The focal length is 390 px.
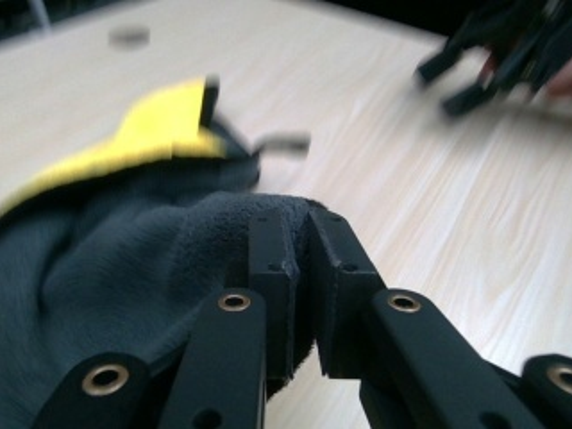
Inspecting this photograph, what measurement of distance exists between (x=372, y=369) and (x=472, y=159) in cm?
31.2

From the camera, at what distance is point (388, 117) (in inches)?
14.93

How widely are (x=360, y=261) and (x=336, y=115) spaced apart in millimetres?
311

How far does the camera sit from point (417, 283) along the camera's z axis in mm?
248

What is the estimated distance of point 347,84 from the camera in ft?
1.360

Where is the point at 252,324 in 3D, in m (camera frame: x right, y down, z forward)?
(-0.006, 0.019, 0.066)

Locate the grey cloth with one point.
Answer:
[151,260]

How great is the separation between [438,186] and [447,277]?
88mm

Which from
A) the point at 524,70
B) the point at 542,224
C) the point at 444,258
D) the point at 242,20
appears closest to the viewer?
the point at 444,258

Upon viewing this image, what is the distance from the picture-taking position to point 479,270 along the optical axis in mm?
259

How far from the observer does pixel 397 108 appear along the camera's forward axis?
39.1 cm

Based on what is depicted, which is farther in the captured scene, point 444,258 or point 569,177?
point 569,177

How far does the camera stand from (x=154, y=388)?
2.32 inches

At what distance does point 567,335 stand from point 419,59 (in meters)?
0.347

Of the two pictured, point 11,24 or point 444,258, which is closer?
point 444,258

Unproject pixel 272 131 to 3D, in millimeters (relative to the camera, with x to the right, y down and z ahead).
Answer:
(-12, -74, 346)

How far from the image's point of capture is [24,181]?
276 mm

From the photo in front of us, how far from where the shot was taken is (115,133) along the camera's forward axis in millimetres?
325
